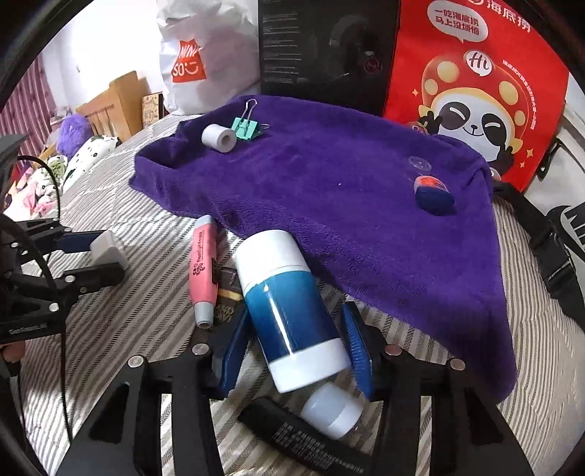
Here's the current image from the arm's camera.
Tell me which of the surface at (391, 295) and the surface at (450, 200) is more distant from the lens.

The surface at (450, 200) is further.

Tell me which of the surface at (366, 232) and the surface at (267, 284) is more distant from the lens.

The surface at (366, 232) is further.

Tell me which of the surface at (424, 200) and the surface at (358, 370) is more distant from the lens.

The surface at (424, 200) is further.

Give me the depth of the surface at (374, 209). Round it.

Roughly 17 cm from the viewpoint.

